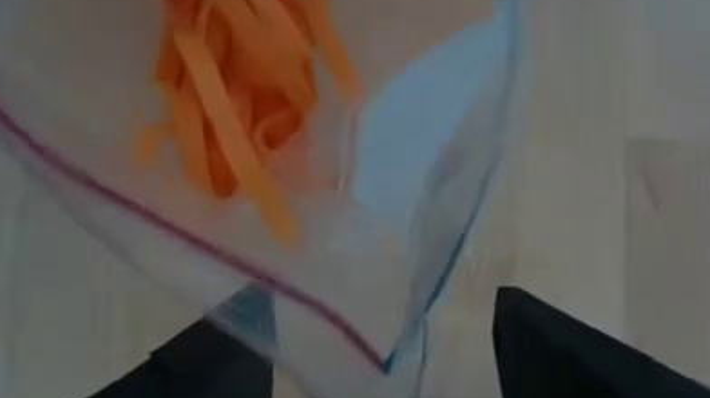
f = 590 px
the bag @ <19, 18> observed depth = 199 millimetres.
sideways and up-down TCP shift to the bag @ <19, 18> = Left by 114 millimetres and up by 48 millimetres.
